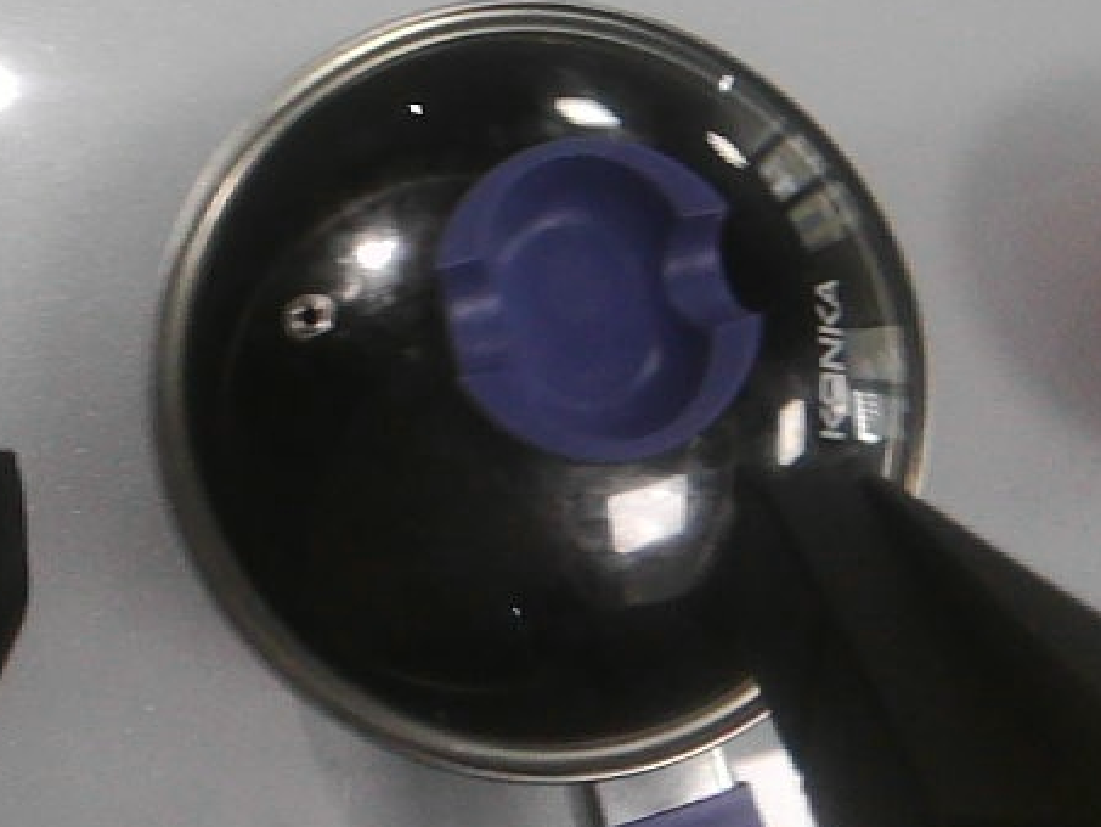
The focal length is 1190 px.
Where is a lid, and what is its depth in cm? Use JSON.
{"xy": [533, 271], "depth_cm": 21.7}
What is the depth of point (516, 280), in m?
0.216
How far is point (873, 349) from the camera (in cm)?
26.6
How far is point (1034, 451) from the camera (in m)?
0.360
